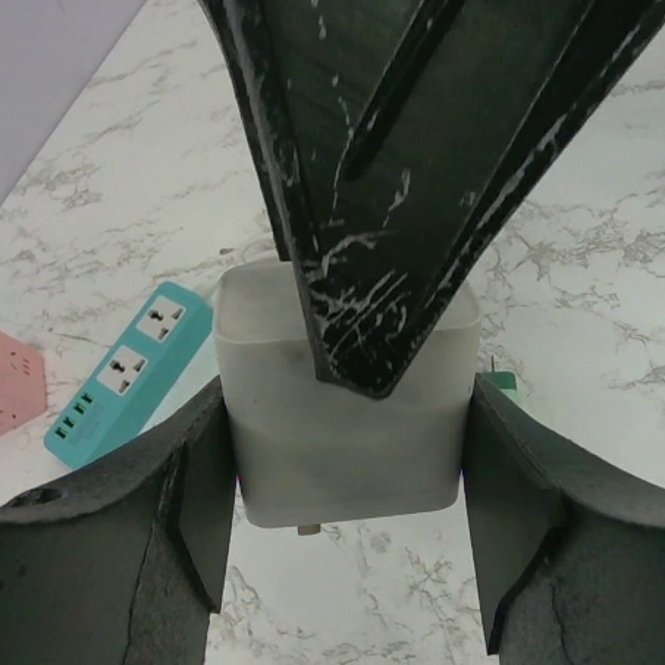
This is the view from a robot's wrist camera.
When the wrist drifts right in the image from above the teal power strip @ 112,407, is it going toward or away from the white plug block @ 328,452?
Toward
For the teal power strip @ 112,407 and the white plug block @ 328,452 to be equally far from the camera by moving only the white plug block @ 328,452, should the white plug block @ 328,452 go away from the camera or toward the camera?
Away from the camera
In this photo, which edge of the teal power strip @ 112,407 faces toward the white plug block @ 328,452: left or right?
Right
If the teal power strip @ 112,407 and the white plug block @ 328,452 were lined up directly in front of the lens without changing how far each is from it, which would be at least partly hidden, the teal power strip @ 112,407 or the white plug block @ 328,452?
The teal power strip
